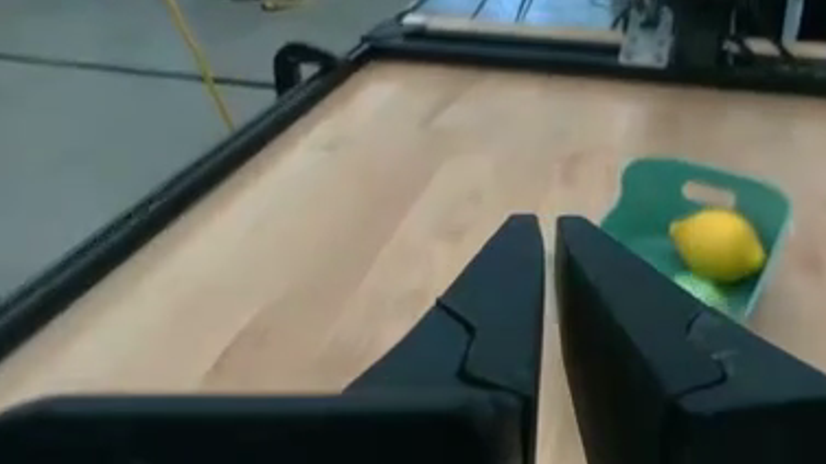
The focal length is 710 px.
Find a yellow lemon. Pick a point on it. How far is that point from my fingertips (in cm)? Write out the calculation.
Where the fingertips would meet: at (553, 253), depth ≈ 11.0 cm
Yellow lemon: at (717, 244), depth ≈ 40.7 cm
Ahead = object depth − fingertip depth = 40.7 − 11.0 = 29.7 cm
Right of the fingertips ≈ 12.2 cm
Down from the fingertips ≈ 4.7 cm
Total distance = √(ahead² + right² + down²) = √(29.7² + 12.2² + 4.7²) = 32.5 cm
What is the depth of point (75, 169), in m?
2.259
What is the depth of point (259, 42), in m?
3.347
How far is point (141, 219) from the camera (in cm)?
47.5
